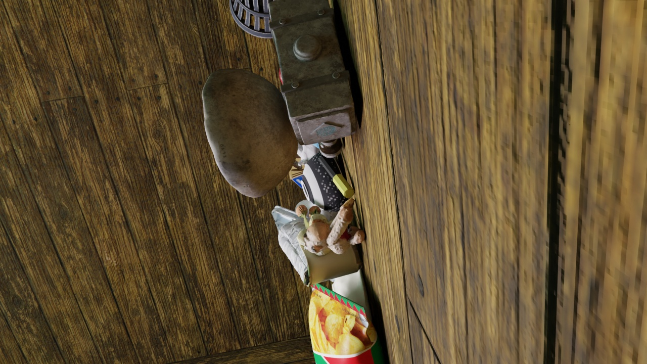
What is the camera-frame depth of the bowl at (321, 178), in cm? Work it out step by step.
Opposite edges: (320, 153), (320, 208)
True size across the line of sight ≈ 10.5 cm
Apparent size = 208 - 153 = 55 px
Focal length ≈ 460 px
Depth = focal length * true size / apparent size = 460 * 10.5 / 55 = 87.8 cm
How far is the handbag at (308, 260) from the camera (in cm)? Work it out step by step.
Opposite edges: (279, 206), (321, 282)
True size across the line of sight ≈ 16.4 cm
Apparent size = sqrt((321 - 279)^2 + (282 - 206)^2) = 87 px
Depth = focal length * true size / apparent size = 460 * 16.4 / 87 = 86.7 cm
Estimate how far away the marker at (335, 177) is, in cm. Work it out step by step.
Opposite edges: (318, 156), (352, 197)
True size across the line of sight ≈ 9.0 cm
Apparent size = sqrt((352 - 318)^2 + (197 - 156)^2) = 53 px
Depth = focal length * true size / apparent size = 460 * 9.0 / 53 = 78.1 cm
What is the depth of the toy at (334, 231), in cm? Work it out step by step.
Opposite edges: (302, 242), (364, 233)
True size across the line of sight ≈ 10.1 cm
Apparent size = sqrt((364 - 302)^2 + (242 - 233)^2) = 63 px
Depth = focal length * true size / apparent size = 460 * 10.1 / 63 = 73.7 cm
